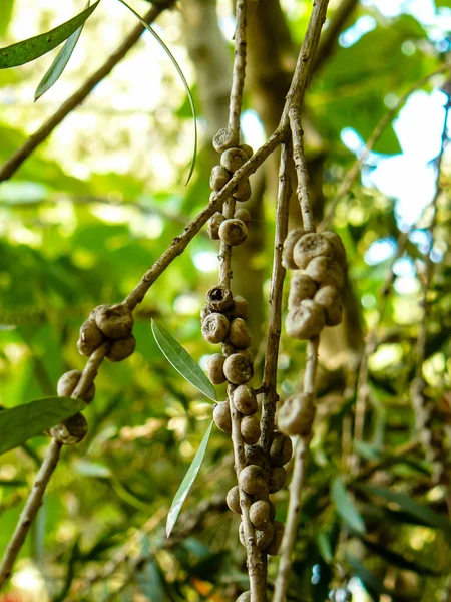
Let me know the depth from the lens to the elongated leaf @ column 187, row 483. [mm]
approx. 160 millimetres
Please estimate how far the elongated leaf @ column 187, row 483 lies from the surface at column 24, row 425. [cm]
approx. 2.7 centimetres
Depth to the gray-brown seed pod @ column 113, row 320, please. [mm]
approx. 163 millimetres
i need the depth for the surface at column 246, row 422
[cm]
approx. 15.2 centimetres
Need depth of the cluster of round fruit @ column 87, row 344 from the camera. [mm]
approx. 164 millimetres
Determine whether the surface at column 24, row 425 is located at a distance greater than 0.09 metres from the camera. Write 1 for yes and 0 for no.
1
